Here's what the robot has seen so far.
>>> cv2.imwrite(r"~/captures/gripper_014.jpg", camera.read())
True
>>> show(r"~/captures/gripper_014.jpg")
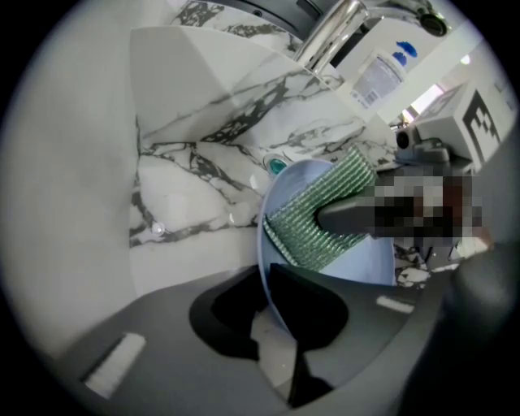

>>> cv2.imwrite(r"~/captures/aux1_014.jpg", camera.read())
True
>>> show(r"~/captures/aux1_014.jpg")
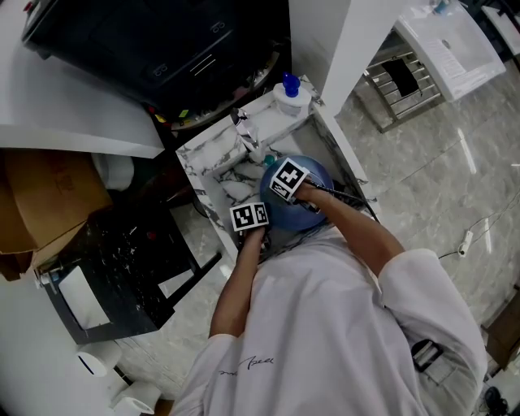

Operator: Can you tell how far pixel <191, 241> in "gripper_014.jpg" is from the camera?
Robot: 3.8 inches
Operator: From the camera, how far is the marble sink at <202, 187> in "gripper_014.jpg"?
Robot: 4.8 inches
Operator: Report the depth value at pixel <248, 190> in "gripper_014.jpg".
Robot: 5.8 inches
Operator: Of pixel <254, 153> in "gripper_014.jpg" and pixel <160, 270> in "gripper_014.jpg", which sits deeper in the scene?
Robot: pixel <254, 153> in "gripper_014.jpg"
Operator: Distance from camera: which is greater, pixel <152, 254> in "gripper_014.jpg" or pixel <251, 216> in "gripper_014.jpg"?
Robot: pixel <251, 216> in "gripper_014.jpg"
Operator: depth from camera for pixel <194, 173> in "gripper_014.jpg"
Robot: 4.9 inches
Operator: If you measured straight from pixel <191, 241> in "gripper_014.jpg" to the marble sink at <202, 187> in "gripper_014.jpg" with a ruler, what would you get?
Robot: 2.3 inches
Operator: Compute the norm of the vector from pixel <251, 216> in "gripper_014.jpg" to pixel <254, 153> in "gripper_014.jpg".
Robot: 4.1 inches
